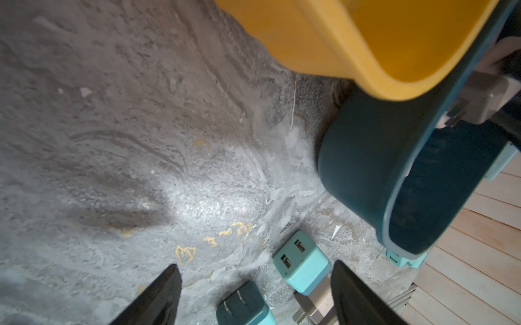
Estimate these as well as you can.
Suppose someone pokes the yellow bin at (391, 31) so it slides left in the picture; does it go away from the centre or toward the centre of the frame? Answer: toward the centre
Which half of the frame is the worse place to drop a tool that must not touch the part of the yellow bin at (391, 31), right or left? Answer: right
